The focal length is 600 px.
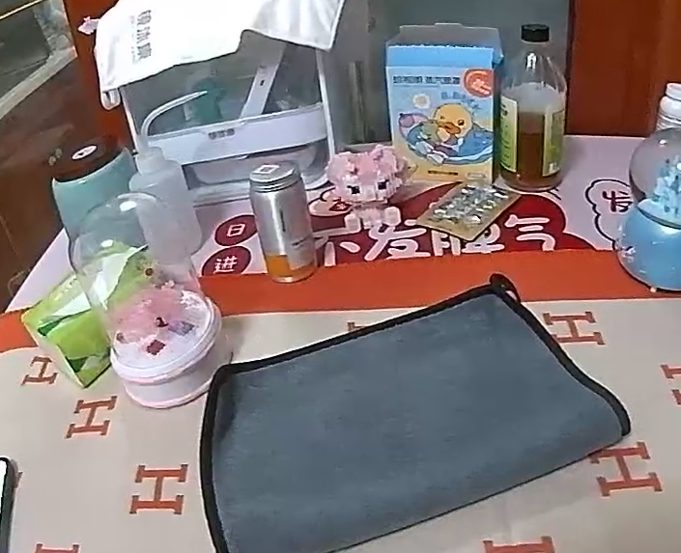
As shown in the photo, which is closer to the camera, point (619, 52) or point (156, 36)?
point (156, 36)

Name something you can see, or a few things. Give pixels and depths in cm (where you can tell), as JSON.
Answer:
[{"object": "duck box", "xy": [444, 103], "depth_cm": 66.2}, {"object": "pink glass dome", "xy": [159, 330]}, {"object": "can", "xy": [285, 223], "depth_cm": 56.5}, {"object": "grey towel", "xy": [405, 425], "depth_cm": 41.7}, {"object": "blue snow globe", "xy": [674, 207], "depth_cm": 48.1}, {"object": "tissue pack", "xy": [68, 330], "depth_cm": 50.7}]

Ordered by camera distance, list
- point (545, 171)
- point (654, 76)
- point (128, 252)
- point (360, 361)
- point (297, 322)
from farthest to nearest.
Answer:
point (654, 76)
point (545, 171)
point (297, 322)
point (360, 361)
point (128, 252)

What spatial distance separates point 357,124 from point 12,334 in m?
0.499

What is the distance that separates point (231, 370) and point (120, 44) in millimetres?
418

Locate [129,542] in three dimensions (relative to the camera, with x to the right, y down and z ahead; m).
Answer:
(-0.164, 0.185, 0.390)

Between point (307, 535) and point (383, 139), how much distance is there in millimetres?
556

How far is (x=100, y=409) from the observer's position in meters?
0.506

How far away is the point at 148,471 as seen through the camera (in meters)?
0.441

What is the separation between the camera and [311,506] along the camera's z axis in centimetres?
36.5

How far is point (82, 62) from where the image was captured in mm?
799

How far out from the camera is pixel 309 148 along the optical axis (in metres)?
0.706

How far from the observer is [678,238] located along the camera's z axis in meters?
0.477

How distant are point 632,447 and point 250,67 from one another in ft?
1.839

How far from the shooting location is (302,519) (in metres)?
0.356

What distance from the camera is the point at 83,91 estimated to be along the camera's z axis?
90.8cm

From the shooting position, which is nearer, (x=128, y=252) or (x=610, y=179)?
(x=128, y=252)

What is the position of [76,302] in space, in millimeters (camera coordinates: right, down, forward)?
(-253, 13, 532)
